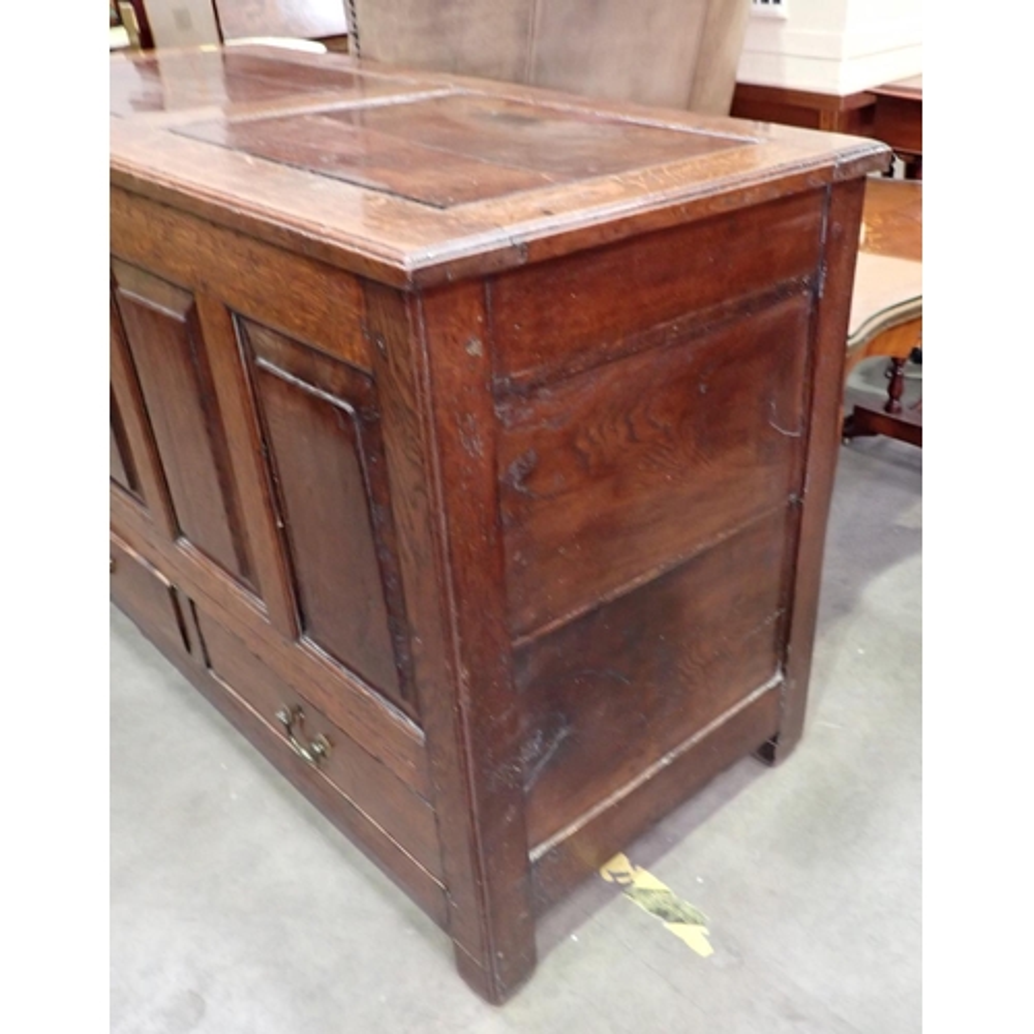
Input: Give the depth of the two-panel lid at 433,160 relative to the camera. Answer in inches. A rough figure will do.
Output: 60 in
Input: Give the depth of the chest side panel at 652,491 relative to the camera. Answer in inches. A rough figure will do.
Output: 61 in
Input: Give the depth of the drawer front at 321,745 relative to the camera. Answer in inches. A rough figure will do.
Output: 69 in
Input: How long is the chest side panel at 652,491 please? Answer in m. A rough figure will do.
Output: 0.60 m
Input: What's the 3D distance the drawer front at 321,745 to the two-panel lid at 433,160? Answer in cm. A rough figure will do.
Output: 66 cm
